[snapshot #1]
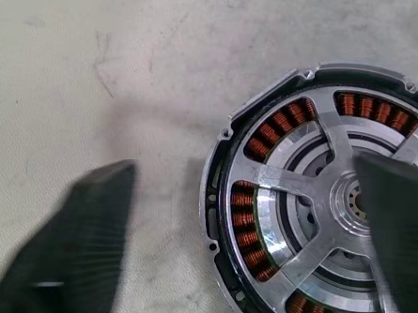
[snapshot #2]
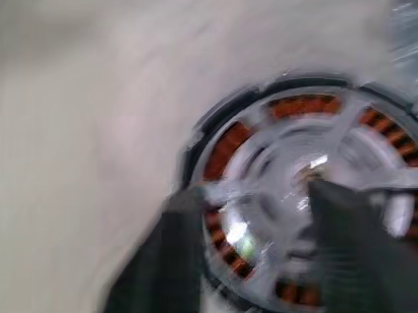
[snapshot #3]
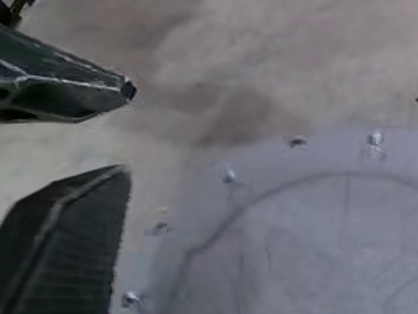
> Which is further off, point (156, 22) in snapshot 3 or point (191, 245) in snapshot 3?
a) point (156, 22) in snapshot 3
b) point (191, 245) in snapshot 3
a)
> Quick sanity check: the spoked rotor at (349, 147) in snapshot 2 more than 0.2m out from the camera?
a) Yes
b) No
b)
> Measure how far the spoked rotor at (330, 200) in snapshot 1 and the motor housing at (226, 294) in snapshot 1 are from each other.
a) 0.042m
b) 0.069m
a)
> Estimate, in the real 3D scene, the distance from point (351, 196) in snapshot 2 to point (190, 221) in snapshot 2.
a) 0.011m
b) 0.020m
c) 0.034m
c)
